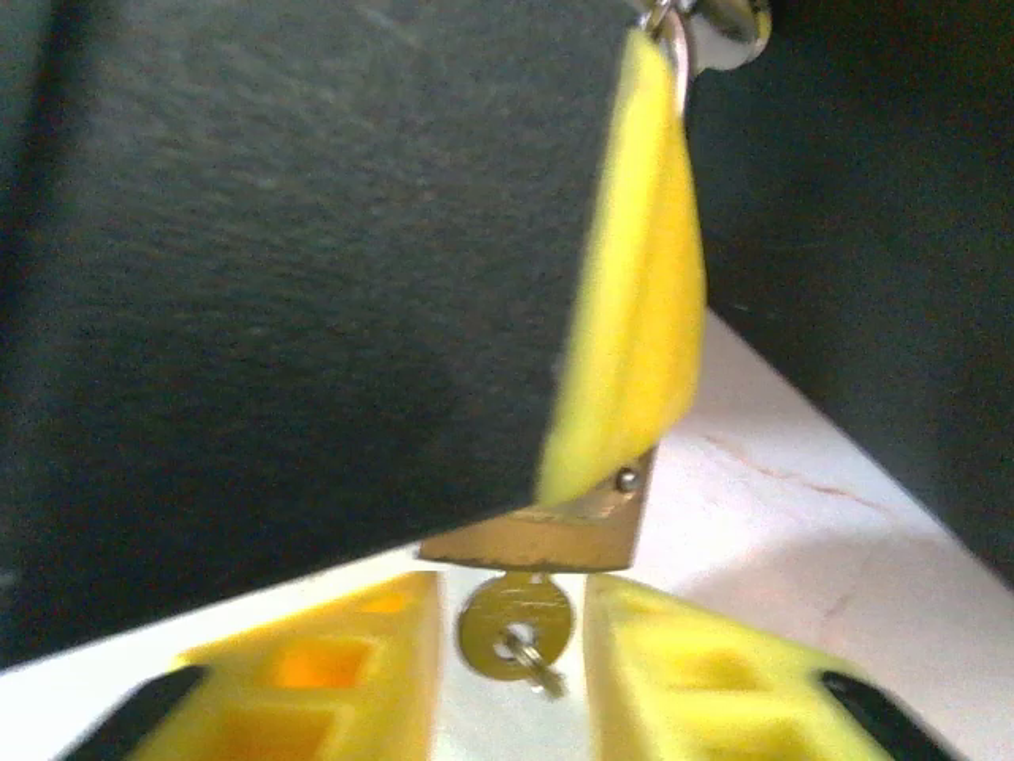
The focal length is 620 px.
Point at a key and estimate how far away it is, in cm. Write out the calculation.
Position in the image: (510, 620)
Edges: (456, 618), (568, 638)
Span in the image = sqrt((568 - 456)^2 + (638 - 618)^2) = 114 px
Actual span ≈ 1.6 cm
Distance = focal length * actual span / span in the image = 620 * 1.6 / 114 = 8.7 cm
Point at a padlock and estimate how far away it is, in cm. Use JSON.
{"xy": [547, 538], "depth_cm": 7.4}
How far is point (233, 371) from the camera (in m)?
0.035
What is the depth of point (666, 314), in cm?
5.7
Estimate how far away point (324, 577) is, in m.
0.110
